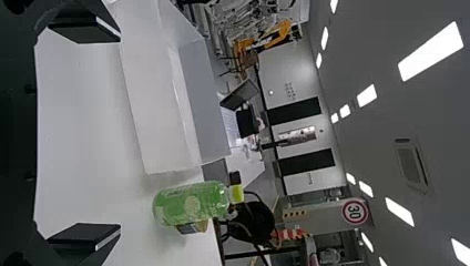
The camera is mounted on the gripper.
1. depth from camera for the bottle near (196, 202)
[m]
0.400
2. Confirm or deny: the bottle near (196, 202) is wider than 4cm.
yes
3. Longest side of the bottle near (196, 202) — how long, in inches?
6.3
